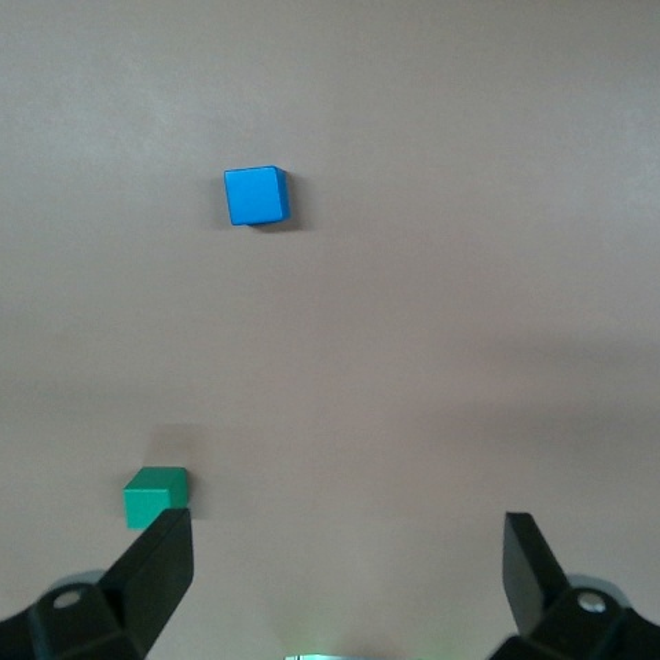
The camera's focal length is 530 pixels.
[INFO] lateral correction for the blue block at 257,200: left
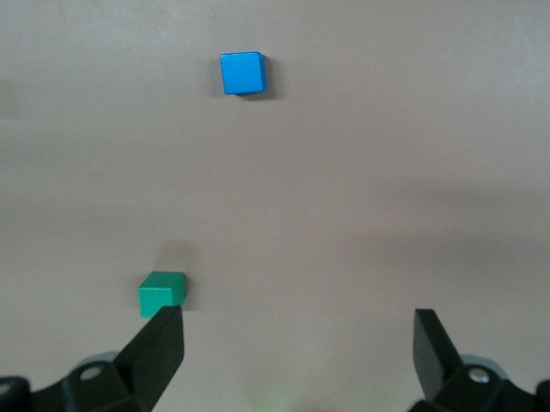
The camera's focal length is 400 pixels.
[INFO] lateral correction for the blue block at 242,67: left
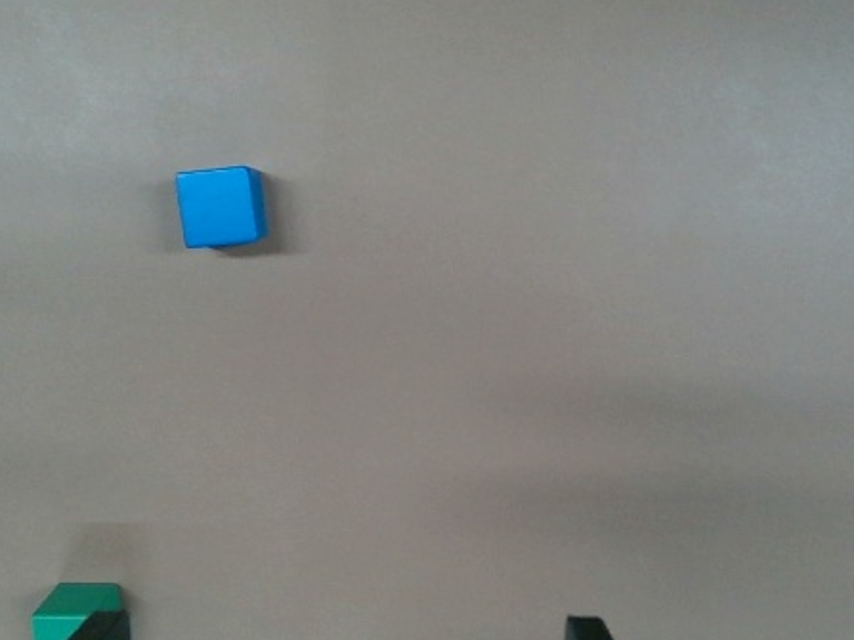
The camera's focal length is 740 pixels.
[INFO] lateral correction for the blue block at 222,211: left
